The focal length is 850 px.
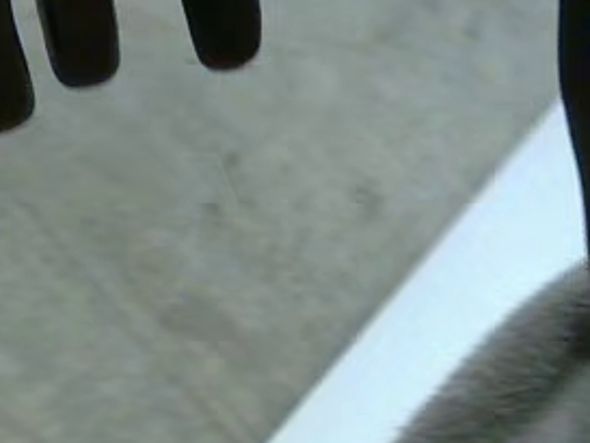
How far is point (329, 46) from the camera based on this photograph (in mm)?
703

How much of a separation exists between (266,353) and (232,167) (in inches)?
5.52

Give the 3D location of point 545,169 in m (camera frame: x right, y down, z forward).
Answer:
(0.197, -0.039, 0.698)

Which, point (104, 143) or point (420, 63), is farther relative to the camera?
point (420, 63)

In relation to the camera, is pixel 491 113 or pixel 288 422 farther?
pixel 491 113

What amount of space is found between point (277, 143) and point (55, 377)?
0.25 meters

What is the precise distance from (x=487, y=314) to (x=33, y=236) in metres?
0.30

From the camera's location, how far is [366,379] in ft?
1.91

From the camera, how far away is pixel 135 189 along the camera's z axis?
1.943 ft

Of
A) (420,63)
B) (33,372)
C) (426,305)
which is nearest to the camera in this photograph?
(33,372)

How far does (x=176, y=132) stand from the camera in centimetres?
61.7

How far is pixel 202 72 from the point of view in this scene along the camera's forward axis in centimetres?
63.7

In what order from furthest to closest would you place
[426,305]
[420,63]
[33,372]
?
[420,63] > [426,305] > [33,372]

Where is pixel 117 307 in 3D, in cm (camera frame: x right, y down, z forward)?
(-12.1, 5.9, 57.0)

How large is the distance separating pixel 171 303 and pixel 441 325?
0.19 metres

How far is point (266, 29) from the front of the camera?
673mm

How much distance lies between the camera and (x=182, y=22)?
63.4cm

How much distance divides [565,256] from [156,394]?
0.923 ft

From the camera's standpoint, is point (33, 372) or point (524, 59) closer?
point (33, 372)

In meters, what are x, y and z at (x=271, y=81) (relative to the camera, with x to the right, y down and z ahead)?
(-0.020, -0.107, 0.668)

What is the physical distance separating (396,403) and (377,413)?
15 mm

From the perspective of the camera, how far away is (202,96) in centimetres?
63.4

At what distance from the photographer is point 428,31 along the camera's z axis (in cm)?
76.3
